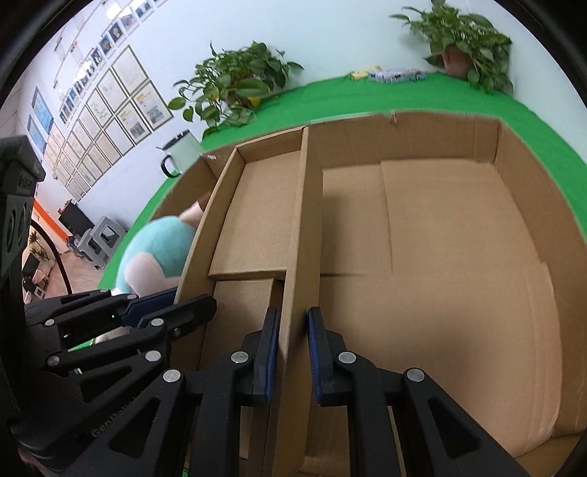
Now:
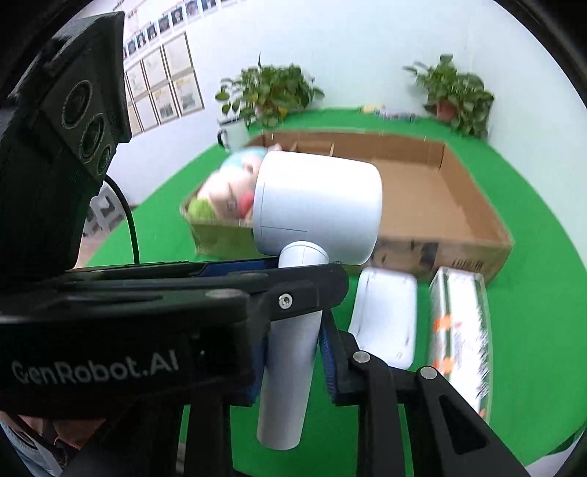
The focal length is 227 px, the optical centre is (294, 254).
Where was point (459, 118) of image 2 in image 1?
[476, 69]
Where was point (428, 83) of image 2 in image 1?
[428, 30]
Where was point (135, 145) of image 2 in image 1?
[119, 171]
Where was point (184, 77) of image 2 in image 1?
[143, 91]
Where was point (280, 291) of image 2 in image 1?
moved
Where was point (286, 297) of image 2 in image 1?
moved
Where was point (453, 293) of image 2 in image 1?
out of view
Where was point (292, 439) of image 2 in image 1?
out of view
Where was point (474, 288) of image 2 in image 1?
out of view
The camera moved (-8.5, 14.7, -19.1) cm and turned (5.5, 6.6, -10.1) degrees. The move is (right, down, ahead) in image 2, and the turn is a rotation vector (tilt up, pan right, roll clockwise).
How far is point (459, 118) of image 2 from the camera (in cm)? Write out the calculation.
Same point in image 1: (476, 69)
Lens distortion: too large to triangulate
Depth by eye ≈ 66.5 cm
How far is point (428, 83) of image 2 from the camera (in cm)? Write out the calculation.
Same point in image 1: (428, 30)
Lens distortion: too large to triangulate
Depth by eye ≈ 68.7 cm
